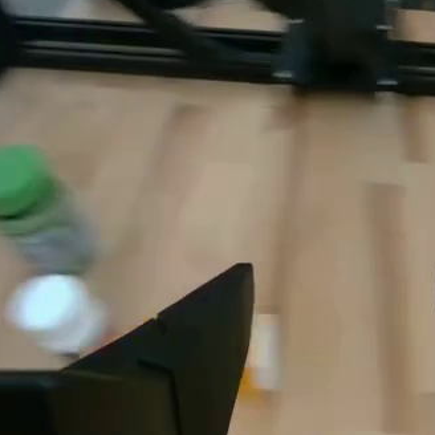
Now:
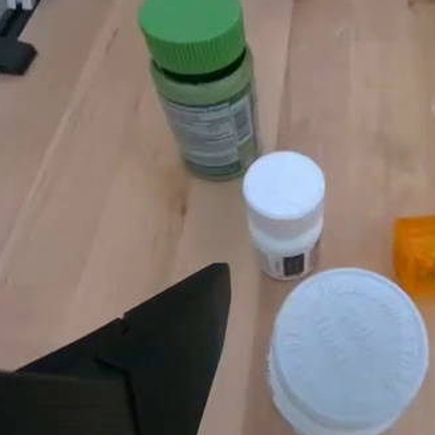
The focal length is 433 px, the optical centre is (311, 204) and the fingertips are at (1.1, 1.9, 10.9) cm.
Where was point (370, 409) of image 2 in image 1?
out of view
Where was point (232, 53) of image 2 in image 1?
[23, 203]
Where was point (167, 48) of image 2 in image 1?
out of view
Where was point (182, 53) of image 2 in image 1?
out of view
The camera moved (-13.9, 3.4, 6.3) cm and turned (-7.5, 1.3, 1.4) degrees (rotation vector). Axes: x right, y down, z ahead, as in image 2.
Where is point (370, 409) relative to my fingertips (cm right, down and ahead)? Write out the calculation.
In image 1: out of view, so can't triangulate
Depth by eye ≈ 10.8 cm
Right of the camera = (x - centre x) * depth / focal length = (370 - 311) * 10.8 / 433 = 1.5 cm
Down from the camera = (y - centre y) * depth / focal length = (409 - 204) * 10.8 / 433 = 5.1 cm
From the fingertips = (right, down, depth) - fingertips = (1.5, 5.1, 10.8) - (1.1, 1.9, 10.9) = (0.4, 3.2, -0.1) cm
Between the fingers? no
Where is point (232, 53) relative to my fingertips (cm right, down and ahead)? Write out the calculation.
In image 1: (23, 203)
Lens distortion: small
With the camera's turn undone = (23, 203) rotated by (7.5, -1.3, -1.4) degrees = (6, 153)
Shift in x = 6 - 232 = -226 px
Pixels from centre = 6 - 311 = -305 px
Depth = (focal length * move right - pixels from centre * move ahead) / shift = (433 * (-13.9) - (-305) * 6.3) / (-226) = (-6018.7 - (-1921.5)) / (-226) = -4097.2 / (-226) = 18.1 cm
Right of the camera = (x - centre x) * depth / focal length = (232 - 311) * 18.1 / 433 = -3.3 cm
Down from the camera = (y - centre y) * depth / focal length = (53 - 204) * 18.1 / 433 = -6.3 cm
From the fingertips = (right, down, depth) - fingertips = (-3.3, -6.3, 18.1) - (1.1, 1.9, 10.9) = (-4.4, -8.2, 7.2) cm
Between the fingers? no
